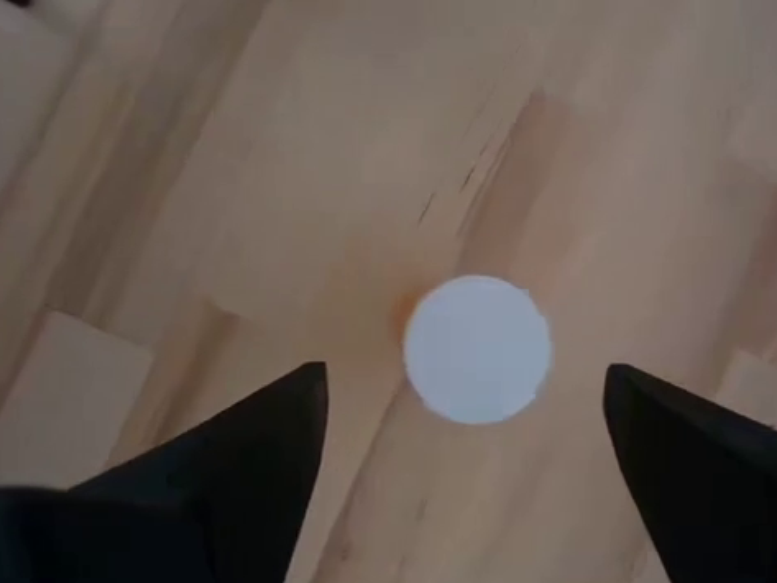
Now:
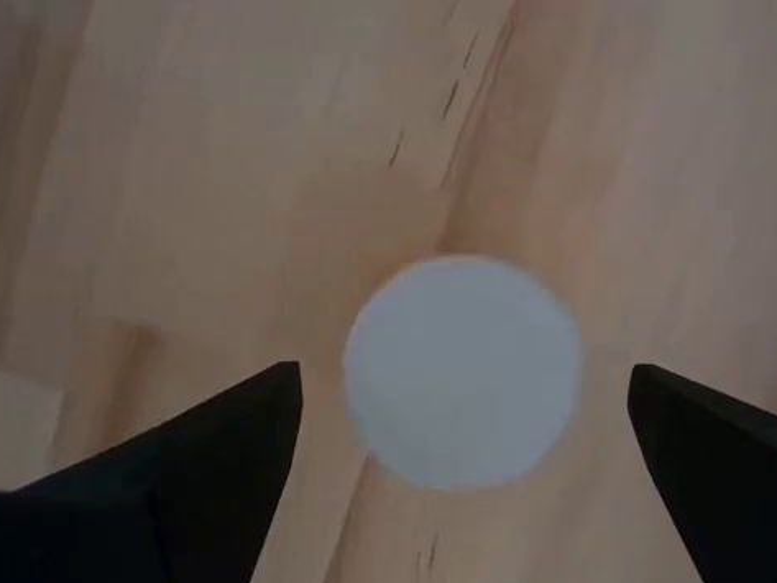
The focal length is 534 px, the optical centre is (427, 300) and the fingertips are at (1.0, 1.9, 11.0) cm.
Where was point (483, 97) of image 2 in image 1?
[491, 178]
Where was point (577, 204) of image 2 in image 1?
[553, 256]
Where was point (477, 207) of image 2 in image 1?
[482, 251]
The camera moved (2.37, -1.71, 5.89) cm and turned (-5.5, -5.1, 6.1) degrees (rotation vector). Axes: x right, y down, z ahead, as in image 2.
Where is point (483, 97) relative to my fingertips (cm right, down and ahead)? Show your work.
Same point in image 1: (491, 178)
Lens distortion: small
With the camera's turn undone = (491, 178) rotated by (5.5, 5.1, -6.1) degrees = (526, 112)
Shift in x = 526 - 483 = 43 px
Pixels from centre = 526 - 427 = 99 px
Depth = (focal length · move right - pixels from centre · move ahead) / shift = (534 · 2.37 - 99 · 5.89) / 43 = (1265.58 - 583.11) / 43 = 682.47 / 43 = 15.9 cm
Right of the camera = (x - centre x) · depth / focal length = (483 - 427) · 15.9 / 534 = 1.7 cm
Down from the camera = (y - centre y) · depth / focal length = (97 - 300) · 15.9 / 534 = -6.0 cm
Offset = (right, down, depth) - fingertips = (1.7, -6.0, 15.9) - (1.0, 1.9, 11.0) = (0.7, -7.9, 4.9) cm
Between the fingers? no
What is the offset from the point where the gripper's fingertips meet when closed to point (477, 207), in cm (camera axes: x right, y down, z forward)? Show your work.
Same point in image 1: (482, 251)
Lens distortion: small
With the camera's turn undone = (482, 251) rotated by (5.5, 5.1, -6.1) degrees = (523, 189)
Shift in x = 523 - 477 = 46 px
Pixels from centre = 523 - 427 = 96 px
Depth = (focal length · move right - pixels from centre · move ahead) / shift = (534 · 2.37 - 96 · 5.89) / 46 = (1265.58 - 565.44) / 46 = 700.14 / 46 = 15.2 cm
Right of the camera = (x - centre x) · depth / focal length = (477 - 427) · 15.2 / 534 = 1.4 cm
Down from the camera = (y - centre y) · depth / focal length = (207 - 300) · 15.2 / 534 = -2.6 cm
Offset = (right, down, depth) - fingertips = (1.4, -2.6, 15.2) - (1.0, 1.9, 11.0) = (0.4, -4.5, 4.2) cm
Between the fingers? no
